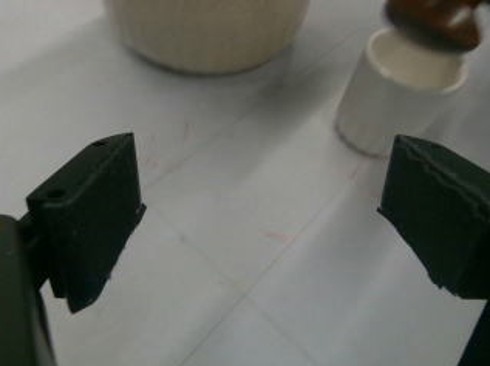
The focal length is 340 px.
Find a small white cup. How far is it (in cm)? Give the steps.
Location: (393, 101)
Endpoints: (353, 77), (436, 116)
Size in the image = √((436 − 353)² + (116 − 77)²) = 92 px
Real size ≈ 5.8 cm
Depth = focal length × real size / size in the image = 340 × 5.8 / 92 = 21.4 cm
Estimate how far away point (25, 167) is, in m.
0.219
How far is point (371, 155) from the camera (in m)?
0.253
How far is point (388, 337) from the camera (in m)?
0.184
